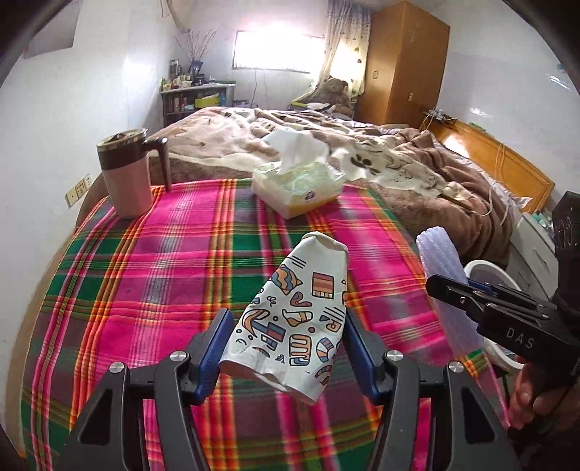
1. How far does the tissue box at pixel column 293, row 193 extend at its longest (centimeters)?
Approximately 15.1 centimeters.
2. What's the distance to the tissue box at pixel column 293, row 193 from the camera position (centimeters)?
I'd say 30.7 centimeters.
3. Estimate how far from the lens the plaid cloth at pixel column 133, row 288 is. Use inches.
About 8.2 inches from the camera.
